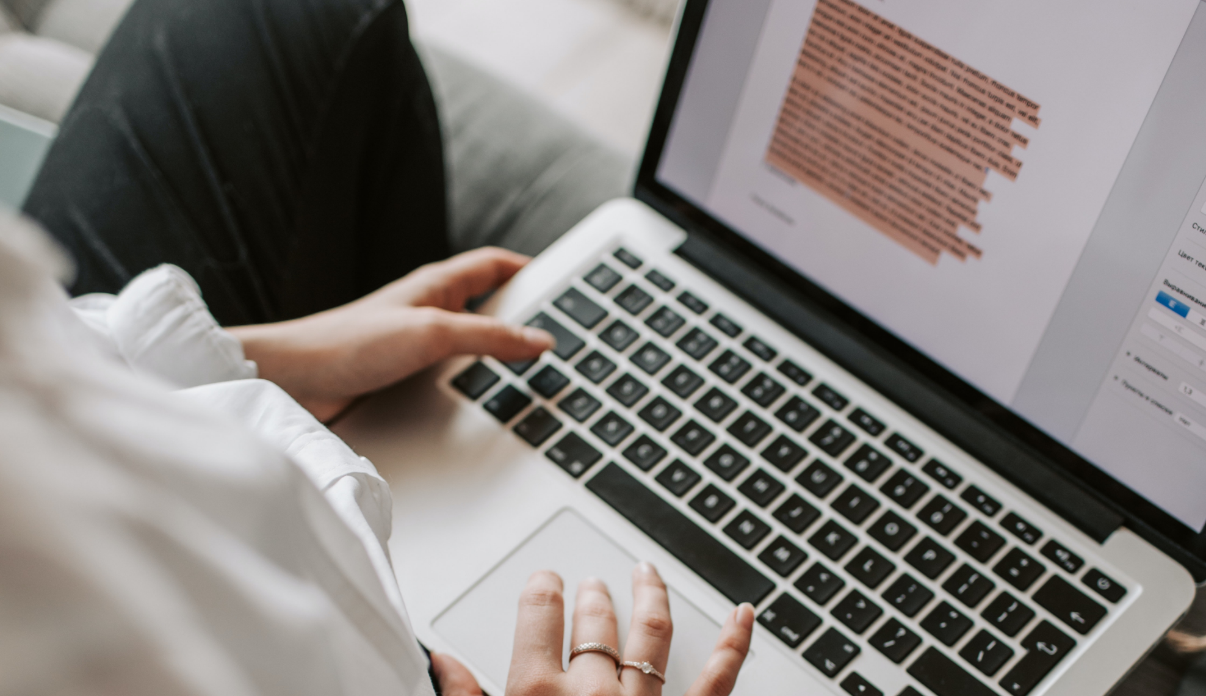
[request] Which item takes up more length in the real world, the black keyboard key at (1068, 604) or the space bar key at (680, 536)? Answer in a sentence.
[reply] The space bar key is the larger one.
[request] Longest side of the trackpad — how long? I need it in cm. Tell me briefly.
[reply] around 10.5 cm
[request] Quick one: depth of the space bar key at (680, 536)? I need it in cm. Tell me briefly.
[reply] 52.6 cm, roughly.
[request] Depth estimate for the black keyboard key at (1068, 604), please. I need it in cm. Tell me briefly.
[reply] 50.6 cm, roughly.
